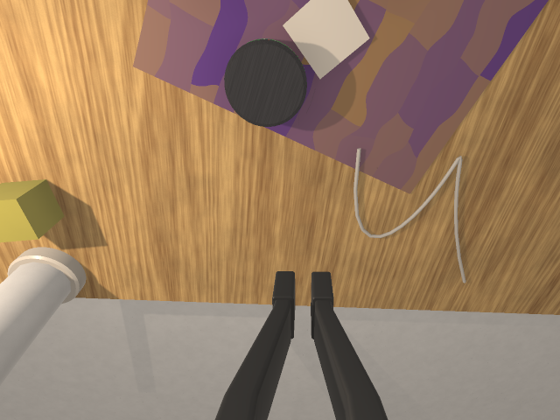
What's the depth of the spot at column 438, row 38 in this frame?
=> 0.347m
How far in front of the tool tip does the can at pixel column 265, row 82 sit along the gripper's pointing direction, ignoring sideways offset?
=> 0.219m
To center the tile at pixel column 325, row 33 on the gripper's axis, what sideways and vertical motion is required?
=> 0.022m to the right; 0.136m up
